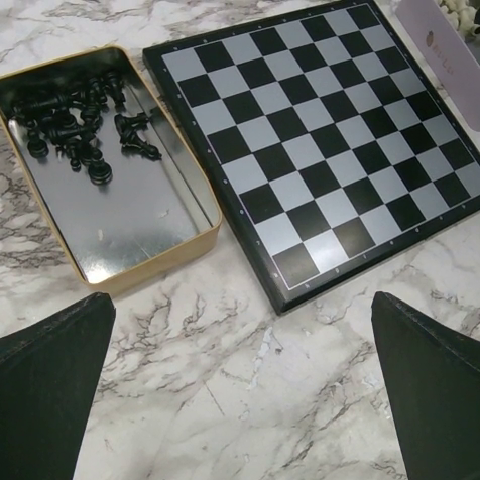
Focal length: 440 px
[INFO] the gold-rimmed tray at (143, 273) lateral offset from jaws (cm; use signs: + is right): -8.3
[INFO] approach-axis distance from the fingertips to the gold-rimmed tray at (143, 273) (cm): 12.1
